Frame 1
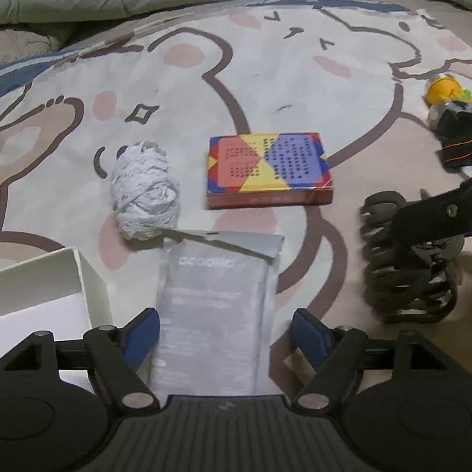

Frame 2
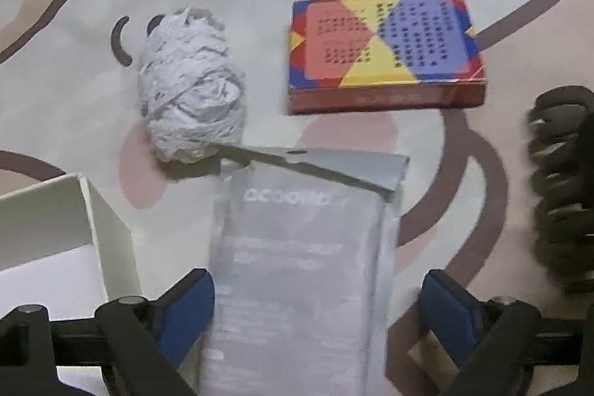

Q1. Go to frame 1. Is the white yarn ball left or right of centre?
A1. Left

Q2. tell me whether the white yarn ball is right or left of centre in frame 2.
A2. Left

